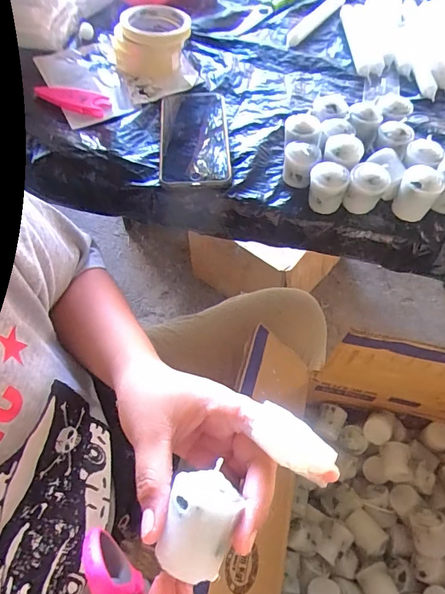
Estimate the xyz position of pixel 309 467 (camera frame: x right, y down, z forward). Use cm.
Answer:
(4.5, 8.7, 21.1)

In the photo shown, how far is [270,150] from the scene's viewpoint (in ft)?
1.558

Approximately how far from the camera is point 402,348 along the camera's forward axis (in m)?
0.428

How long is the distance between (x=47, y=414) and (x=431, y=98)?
1.902 feet

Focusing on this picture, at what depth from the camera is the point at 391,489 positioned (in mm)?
523

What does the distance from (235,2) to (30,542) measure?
2.407 ft

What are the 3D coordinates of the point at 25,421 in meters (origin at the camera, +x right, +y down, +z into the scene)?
(-0.134, 0.085, 0.279)

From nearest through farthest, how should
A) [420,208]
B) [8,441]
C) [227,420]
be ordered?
[227,420]
[8,441]
[420,208]

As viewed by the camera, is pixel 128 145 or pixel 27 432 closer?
pixel 27 432

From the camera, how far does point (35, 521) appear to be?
0.305m

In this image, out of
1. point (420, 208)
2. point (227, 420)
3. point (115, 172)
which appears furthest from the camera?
point (115, 172)

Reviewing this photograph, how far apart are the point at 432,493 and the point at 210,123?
0.532m

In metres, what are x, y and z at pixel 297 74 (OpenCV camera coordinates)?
(0.101, -0.300, 0.552)

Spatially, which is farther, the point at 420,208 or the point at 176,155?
the point at 176,155

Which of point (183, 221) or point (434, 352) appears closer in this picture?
point (434, 352)

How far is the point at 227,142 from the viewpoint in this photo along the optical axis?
1.566 ft

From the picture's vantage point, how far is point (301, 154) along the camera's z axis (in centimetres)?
42.3

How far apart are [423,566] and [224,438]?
0.384m

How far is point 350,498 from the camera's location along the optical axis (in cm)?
51.7

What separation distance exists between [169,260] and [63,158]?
0.789 m

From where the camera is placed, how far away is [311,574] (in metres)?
0.471

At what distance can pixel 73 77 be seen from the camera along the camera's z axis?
0.539 meters

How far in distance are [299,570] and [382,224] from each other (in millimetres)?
402
